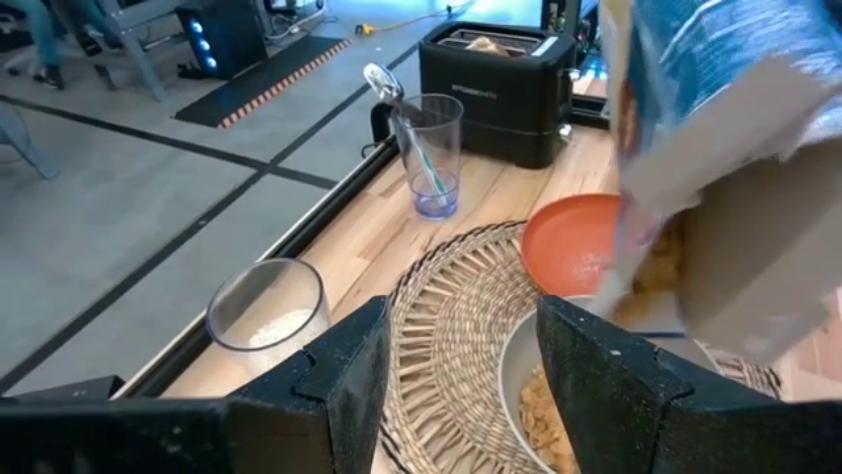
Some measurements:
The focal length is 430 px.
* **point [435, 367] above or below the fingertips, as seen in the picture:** Below
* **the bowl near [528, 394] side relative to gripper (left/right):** Right
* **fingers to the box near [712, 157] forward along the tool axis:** 3.7 centimetres
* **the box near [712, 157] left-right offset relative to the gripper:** Right: 8.0 centimetres
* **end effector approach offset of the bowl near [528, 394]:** 20.8 centimetres
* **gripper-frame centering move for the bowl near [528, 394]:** Right: 7.9 centimetres, down: 19.7 centimetres
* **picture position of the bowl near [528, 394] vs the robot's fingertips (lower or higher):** Lower
